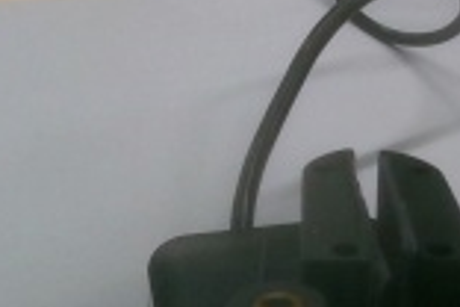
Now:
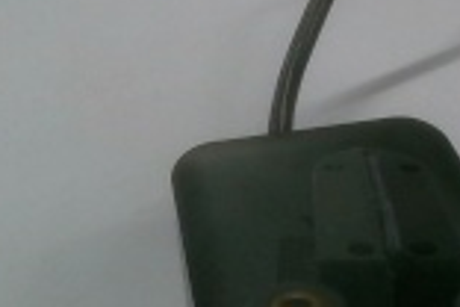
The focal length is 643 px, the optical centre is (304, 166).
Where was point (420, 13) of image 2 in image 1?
[372, 106]
